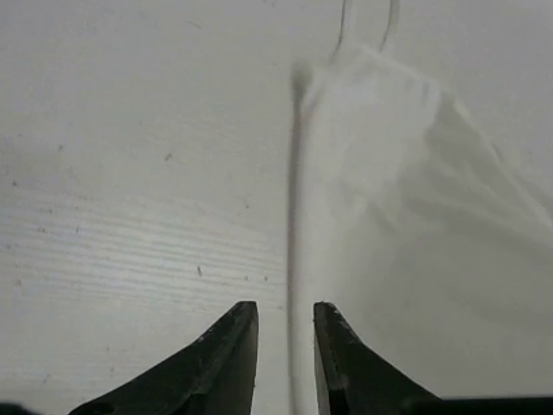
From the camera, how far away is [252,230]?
1.027 ft

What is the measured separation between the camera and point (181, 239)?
28.6cm

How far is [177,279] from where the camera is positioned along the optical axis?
27.9 cm

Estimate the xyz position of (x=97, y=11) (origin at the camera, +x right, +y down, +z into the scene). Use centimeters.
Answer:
(-9.5, -10.4, 29.0)

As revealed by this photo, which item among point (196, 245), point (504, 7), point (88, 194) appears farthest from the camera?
point (504, 7)

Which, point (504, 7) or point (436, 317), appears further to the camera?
point (504, 7)

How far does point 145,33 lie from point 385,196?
0.195m

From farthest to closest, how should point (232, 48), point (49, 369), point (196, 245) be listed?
1. point (232, 48)
2. point (196, 245)
3. point (49, 369)

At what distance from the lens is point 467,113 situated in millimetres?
466

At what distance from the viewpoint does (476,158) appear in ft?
1.506

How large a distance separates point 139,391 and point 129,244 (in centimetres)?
19.5

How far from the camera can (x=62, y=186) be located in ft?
0.847

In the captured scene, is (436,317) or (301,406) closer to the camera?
(301,406)

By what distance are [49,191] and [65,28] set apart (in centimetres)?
8.7

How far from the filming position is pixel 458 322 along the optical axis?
39.8 cm

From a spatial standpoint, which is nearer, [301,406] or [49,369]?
[49,369]

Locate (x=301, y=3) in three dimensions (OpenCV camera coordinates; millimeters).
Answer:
(18, -143, 377)

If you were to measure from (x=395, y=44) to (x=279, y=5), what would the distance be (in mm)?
114

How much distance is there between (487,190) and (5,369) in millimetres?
393

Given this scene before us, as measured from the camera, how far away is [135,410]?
0.072m

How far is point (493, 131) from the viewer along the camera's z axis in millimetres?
485

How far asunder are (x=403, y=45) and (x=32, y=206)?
12.47 inches

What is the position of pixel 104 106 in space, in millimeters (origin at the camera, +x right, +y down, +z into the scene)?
(-89, -52, 279)
